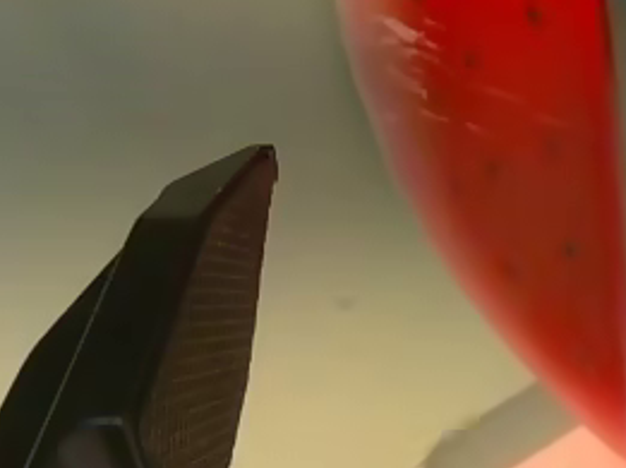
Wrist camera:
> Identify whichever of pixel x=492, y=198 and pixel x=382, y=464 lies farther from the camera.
pixel x=382, y=464
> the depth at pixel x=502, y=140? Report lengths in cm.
roughly 15.0 cm
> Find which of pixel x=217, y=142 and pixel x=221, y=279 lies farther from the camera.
pixel x=217, y=142
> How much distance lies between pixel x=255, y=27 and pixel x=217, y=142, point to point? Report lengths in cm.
roughly 2.3 cm
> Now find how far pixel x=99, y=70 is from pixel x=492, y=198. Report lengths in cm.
roughly 7.0 cm
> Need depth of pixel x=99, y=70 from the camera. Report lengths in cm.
roughly 16.6 cm
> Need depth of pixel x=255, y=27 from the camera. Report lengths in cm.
roughly 16.6 cm
